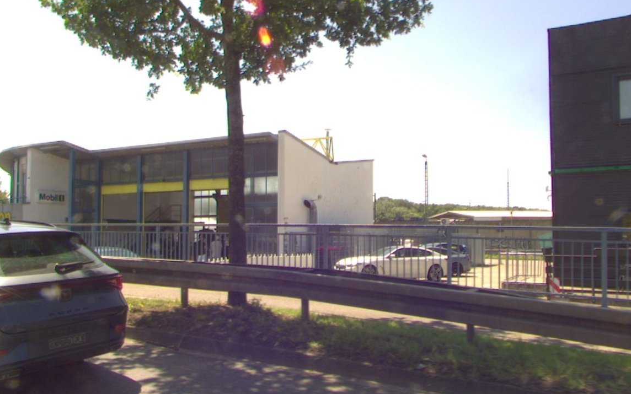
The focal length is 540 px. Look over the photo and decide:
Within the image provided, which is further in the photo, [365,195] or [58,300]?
[365,195]

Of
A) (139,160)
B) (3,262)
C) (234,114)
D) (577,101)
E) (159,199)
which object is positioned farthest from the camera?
(159,199)

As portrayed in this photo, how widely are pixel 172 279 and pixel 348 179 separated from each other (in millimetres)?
23871

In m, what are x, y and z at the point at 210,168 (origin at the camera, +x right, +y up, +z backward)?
(-5.15, 1.34, -26.61)

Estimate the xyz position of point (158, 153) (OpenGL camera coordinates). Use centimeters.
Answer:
(-816, 216, -2818)

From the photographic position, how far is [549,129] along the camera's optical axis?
14.9 metres

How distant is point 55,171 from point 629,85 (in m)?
27.7

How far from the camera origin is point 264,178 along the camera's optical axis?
24963 mm

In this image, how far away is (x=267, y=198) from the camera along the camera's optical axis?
81.8 ft

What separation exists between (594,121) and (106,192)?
959 inches

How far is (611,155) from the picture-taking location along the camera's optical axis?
14.4 m

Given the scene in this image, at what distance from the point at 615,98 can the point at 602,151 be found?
1.40 meters

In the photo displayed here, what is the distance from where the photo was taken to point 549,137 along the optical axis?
1504 centimetres

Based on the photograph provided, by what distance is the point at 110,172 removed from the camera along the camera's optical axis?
32255mm

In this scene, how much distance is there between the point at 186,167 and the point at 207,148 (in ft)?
4.88

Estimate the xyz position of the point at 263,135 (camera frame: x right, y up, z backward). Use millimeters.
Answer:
(-2292, 2616, -24143)

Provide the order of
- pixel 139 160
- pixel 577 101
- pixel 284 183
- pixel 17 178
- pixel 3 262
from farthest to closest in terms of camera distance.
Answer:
1. pixel 17 178
2. pixel 139 160
3. pixel 284 183
4. pixel 577 101
5. pixel 3 262

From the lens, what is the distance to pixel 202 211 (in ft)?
131

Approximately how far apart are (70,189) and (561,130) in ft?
77.8

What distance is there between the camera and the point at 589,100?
1476cm

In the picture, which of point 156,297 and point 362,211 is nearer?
point 156,297

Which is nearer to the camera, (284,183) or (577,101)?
(577,101)

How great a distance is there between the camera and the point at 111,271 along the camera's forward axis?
190 inches
